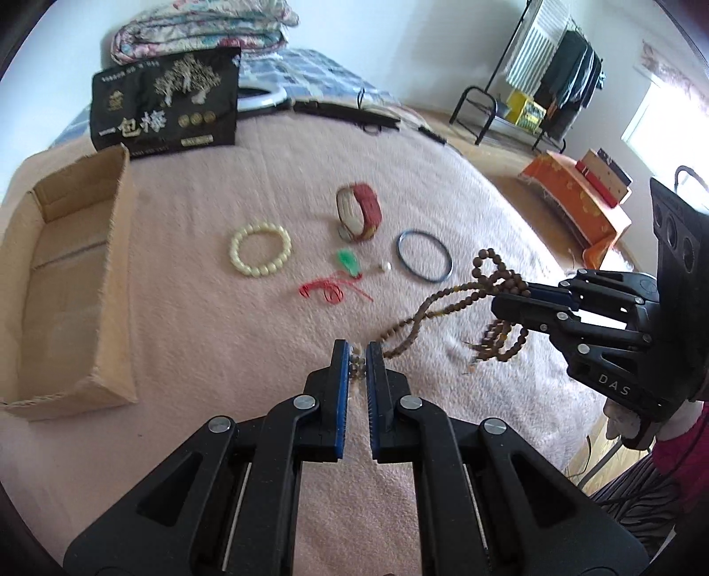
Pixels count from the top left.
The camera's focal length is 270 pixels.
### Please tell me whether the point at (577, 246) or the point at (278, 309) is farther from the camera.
point at (577, 246)

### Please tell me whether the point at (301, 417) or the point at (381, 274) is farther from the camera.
point at (381, 274)

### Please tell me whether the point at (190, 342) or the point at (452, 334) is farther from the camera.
point at (452, 334)

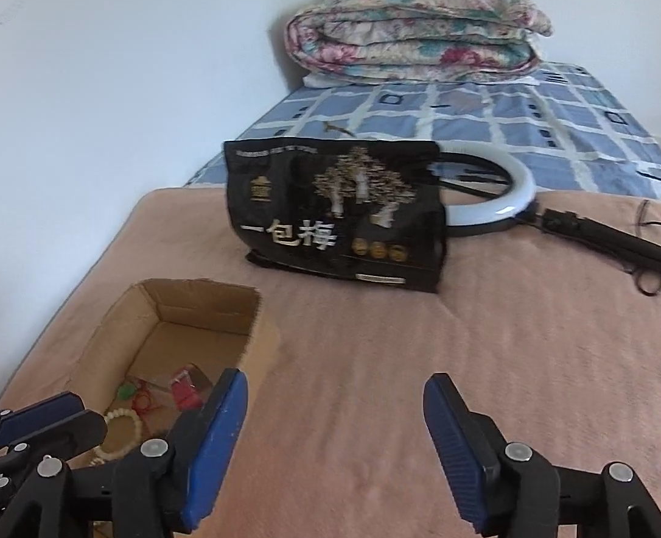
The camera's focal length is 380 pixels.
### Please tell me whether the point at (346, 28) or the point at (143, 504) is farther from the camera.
point at (346, 28)

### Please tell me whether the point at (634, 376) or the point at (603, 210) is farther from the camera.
point at (603, 210)

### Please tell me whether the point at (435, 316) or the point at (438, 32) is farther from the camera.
point at (438, 32)

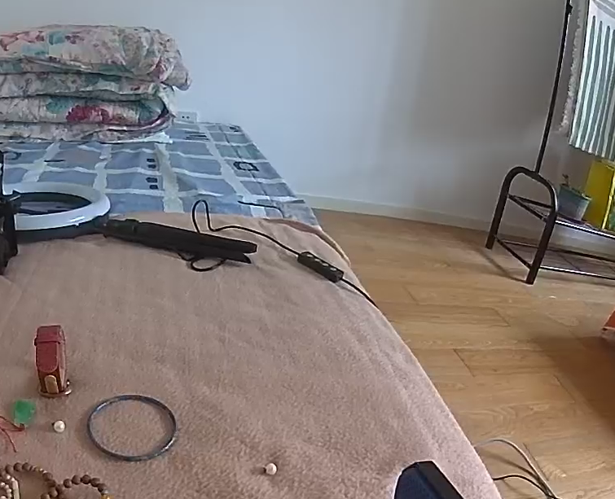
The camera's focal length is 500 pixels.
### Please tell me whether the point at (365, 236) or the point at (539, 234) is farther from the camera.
point at (539, 234)

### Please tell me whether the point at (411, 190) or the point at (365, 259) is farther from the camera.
point at (411, 190)

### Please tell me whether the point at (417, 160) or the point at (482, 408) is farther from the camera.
point at (417, 160)

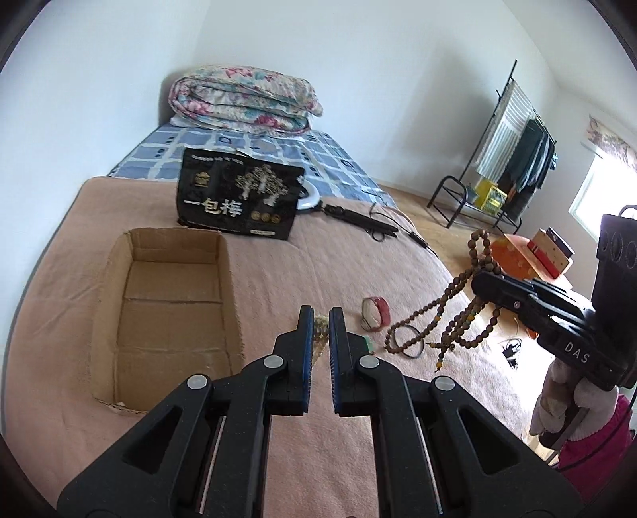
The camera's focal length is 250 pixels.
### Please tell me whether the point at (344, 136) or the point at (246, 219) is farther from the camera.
point at (344, 136)

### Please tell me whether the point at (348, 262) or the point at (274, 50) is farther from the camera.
point at (274, 50)

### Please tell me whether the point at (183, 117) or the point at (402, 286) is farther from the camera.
point at (183, 117)

